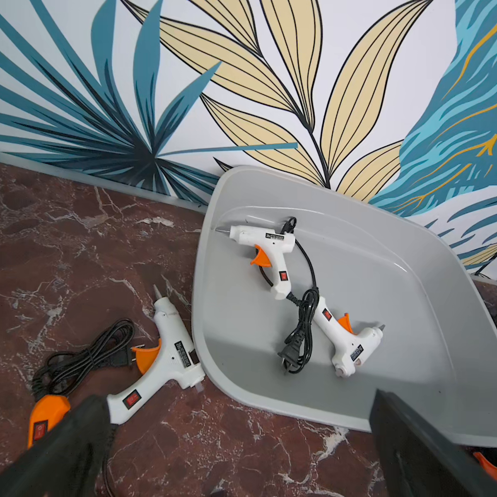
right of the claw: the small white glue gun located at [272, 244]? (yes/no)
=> yes
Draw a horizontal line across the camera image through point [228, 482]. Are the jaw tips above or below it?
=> above
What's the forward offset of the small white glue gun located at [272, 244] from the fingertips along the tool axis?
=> approx. 12.6 in
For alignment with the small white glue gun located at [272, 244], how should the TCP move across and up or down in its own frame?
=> right: 2.0 in, down: 4.0 in
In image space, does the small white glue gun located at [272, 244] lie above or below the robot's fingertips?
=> above
